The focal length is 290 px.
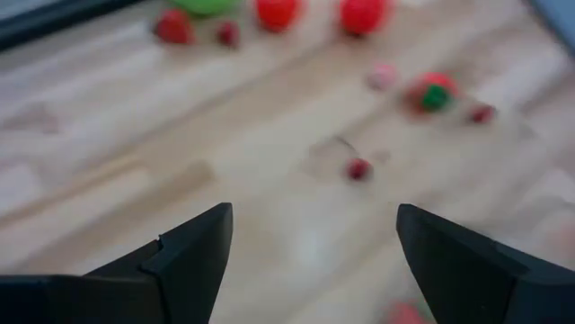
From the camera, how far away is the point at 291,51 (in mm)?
332

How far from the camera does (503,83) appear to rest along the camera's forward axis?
375mm

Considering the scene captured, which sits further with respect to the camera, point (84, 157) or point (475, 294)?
point (84, 157)

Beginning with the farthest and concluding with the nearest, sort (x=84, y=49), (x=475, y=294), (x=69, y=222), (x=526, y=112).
(x=526, y=112), (x=84, y=49), (x=69, y=222), (x=475, y=294)

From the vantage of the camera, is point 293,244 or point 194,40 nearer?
point 293,244

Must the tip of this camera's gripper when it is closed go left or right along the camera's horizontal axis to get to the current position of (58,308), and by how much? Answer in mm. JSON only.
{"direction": "left", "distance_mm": 39}

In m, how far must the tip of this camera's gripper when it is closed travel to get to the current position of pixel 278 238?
0.18

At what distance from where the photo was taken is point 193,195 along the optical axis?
28.0cm

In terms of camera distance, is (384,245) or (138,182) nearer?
(138,182)

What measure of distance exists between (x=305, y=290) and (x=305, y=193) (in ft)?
0.31

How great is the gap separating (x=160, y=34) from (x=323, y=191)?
0.765ft

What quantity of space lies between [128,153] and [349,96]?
23.9cm

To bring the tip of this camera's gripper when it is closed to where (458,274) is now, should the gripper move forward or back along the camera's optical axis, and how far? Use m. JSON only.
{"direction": "back", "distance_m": 0.036}

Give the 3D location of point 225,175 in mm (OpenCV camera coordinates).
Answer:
(-64, 10, 289)

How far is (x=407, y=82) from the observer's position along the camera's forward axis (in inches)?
13.76

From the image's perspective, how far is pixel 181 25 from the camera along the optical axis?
0.962 ft

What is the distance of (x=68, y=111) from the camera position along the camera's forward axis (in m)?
0.28

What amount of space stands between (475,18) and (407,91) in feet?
0.54

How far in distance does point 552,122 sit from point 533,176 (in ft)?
0.28

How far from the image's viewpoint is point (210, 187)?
0.933ft

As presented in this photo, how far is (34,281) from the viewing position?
0.115 feet

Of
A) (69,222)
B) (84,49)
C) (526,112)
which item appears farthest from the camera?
(526,112)

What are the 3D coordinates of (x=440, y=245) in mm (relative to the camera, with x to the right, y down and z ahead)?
(42, 22, 81)

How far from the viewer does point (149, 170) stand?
27.8 cm

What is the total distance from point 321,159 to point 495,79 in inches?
10.39

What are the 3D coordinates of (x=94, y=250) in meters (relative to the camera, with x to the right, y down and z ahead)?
(-0.173, 0.076, 0.256)

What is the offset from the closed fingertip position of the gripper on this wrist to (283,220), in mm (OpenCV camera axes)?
(-16, 36, 179)
